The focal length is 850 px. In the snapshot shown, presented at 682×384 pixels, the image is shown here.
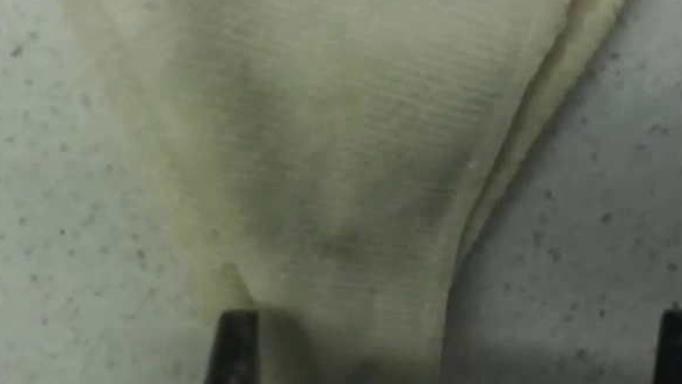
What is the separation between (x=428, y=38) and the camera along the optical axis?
159mm

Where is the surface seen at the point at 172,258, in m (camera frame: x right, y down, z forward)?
(-0.037, 0.014, 0.183)

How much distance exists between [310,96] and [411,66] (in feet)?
0.064

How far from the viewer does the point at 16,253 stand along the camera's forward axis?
0.182 m

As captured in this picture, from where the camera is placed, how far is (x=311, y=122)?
164 millimetres

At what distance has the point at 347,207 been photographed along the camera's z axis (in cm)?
17.2

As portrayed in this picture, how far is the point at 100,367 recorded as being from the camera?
0.633ft

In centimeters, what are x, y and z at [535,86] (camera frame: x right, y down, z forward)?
(3.7, -2.0, 16.6)

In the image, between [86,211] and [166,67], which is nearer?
[166,67]

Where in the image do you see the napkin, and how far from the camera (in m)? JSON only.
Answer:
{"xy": [348, 49], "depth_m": 0.159}

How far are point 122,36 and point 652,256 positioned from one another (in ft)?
0.396

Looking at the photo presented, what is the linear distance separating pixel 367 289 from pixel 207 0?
67 mm

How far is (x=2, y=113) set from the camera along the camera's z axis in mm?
170

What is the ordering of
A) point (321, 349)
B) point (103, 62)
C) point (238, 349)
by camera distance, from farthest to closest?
point (321, 349) → point (103, 62) → point (238, 349)

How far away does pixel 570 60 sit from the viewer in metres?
0.165

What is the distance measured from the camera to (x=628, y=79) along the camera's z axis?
17.4 cm

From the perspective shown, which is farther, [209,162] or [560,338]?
[560,338]

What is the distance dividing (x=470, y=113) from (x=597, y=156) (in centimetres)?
3.3
